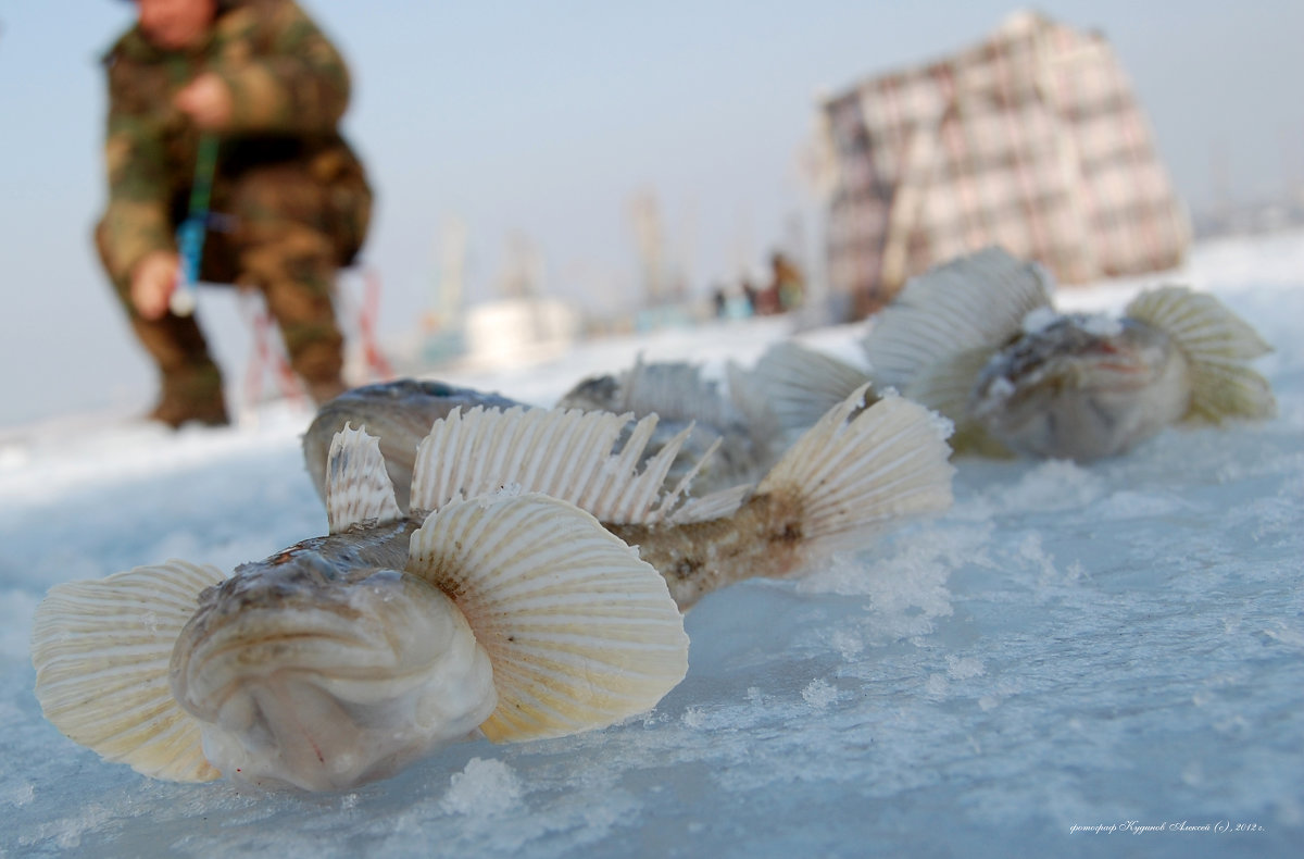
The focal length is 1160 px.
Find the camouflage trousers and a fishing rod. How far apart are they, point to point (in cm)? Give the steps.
Camouflage trousers: pixel (267, 260), depth ~ 244.4 cm
Fishing rod: pixel (195, 228), depth ~ 240.5 cm
Offset across the image ~ 15.0 cm
Depth offset = 244.4 - 240.5 = 3.9 cm
Distance = sqrt(offset across the image**2 + depth offset**2) = sqrt(15.0**2 + 3.9**2) = 15.5 cm
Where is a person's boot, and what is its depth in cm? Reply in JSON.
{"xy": [191, 397], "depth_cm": 256.4}
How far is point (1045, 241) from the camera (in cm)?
346.0
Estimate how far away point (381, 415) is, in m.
1.08
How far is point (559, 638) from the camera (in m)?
0.90
